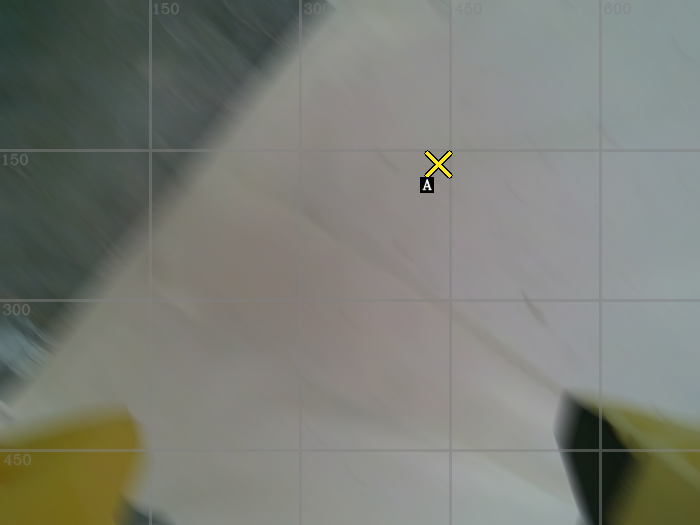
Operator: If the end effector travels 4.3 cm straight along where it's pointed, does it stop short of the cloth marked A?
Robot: yes
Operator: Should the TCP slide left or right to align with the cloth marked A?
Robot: right
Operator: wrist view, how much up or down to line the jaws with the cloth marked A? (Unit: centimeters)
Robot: 3.6 cm up
